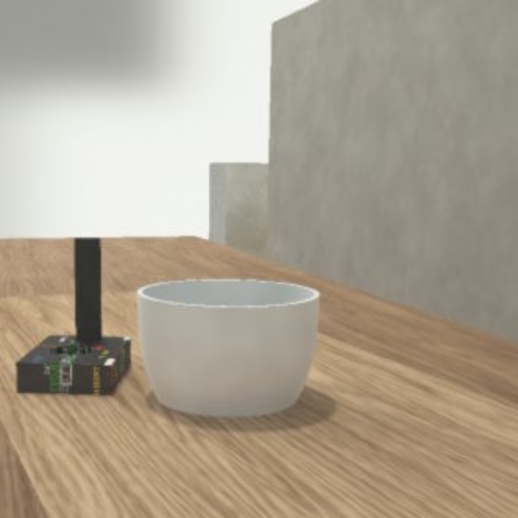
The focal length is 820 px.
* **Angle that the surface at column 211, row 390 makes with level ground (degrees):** 73
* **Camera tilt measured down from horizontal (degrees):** 6
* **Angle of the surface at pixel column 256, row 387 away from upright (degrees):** 15
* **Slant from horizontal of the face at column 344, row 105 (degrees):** 90
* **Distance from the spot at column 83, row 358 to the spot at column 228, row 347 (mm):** 113
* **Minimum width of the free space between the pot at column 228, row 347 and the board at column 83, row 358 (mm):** 19
